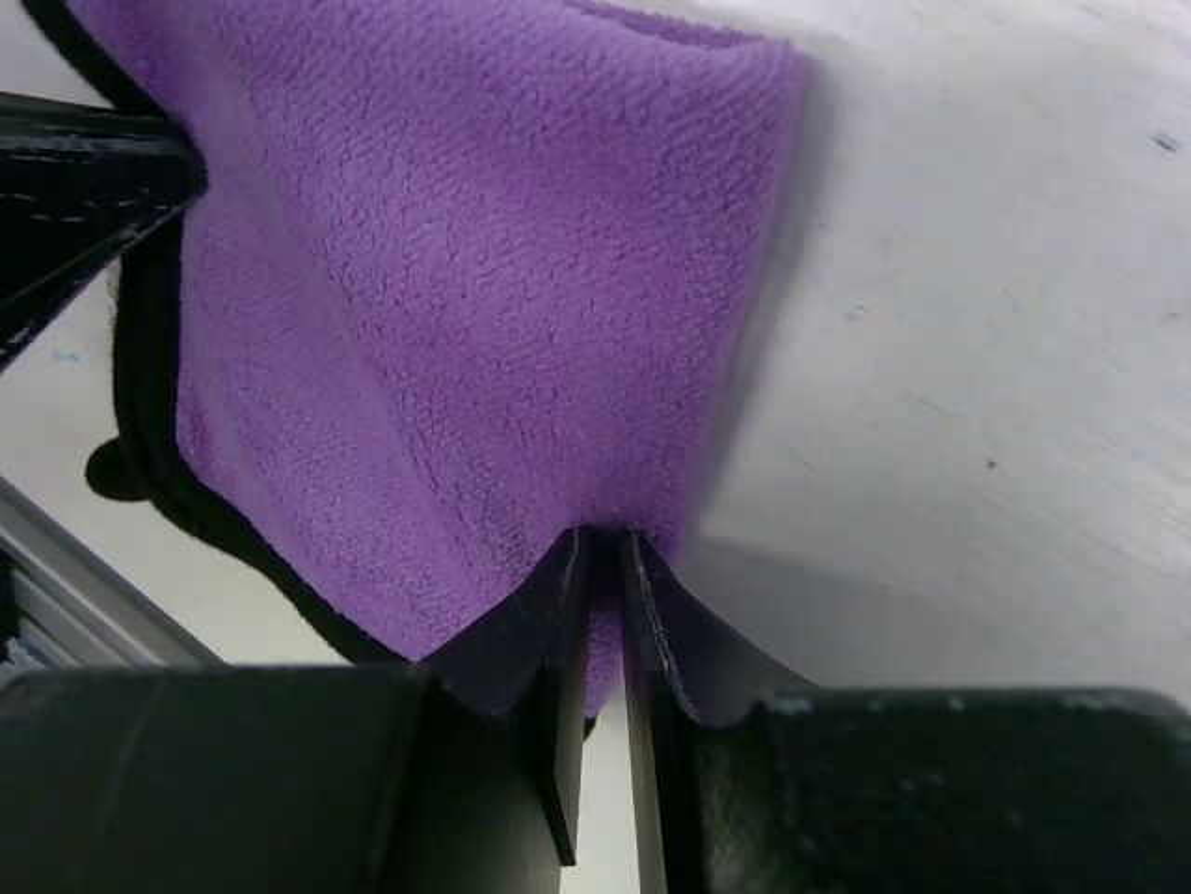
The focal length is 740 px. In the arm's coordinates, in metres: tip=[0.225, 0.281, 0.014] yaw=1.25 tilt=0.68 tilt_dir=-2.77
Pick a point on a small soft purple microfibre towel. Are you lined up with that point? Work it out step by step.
Small soft purple microfibre towel: at (473, 246)
Where the gripper would land, going straight down: (603, 546)
Error right in the picture ≈ -0.021 m
Error up in the picture ≈ 0.059 m
Picture right, in the arm's axes = (cos(yaw), sin(yaw)) = (cos(1.25), sin(1.25)) = (0.315, 0.949)
Picture up, in the arm's axes = (-sin(yaw), cos(yaw)) = (-0.949, 0.315)
Move = error right * picture right + error up * picture up = -0.021 * (0.315, 0.949) + 0.059 * (-0.949, 0.315) = (-0.063, -0.001) m
New position = tip + move = (0.225, 0.281) + (-0.063, -0.001) = (0.162, 0.280) m
Length of the move = sqrt((-0.063)^2 + (-0.001)^2) = 0.063 m
Lined up (within 0.02 m)? 0.063 >= 0.02, so no
